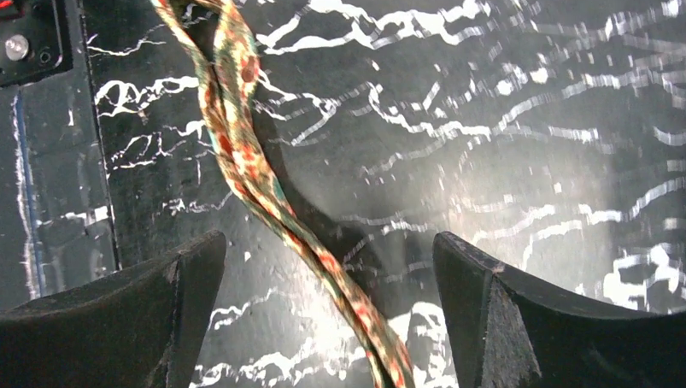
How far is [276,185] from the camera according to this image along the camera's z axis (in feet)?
0.767

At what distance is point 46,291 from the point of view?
0.274m

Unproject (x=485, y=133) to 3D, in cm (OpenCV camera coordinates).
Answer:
(8.8, -3.7, 22.8)

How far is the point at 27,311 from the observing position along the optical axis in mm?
71

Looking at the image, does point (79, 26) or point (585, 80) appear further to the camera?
point (79, 26)

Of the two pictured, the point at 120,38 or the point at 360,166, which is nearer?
the point at 360,166

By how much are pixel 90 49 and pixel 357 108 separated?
0.695 feet

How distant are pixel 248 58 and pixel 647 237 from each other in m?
0.265

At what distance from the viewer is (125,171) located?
10.58 inches

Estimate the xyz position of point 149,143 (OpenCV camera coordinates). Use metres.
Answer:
(-0.140, -0.037, 0.267)

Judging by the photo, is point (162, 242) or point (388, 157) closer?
point (388, 157)

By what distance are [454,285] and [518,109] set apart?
0.151 meters

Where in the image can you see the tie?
[241, 150]

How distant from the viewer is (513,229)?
221 mm

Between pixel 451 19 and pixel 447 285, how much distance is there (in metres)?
0.183

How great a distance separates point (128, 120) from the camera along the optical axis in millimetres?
271

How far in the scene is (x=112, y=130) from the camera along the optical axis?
0.894 ft

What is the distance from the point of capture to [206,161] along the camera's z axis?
258mm
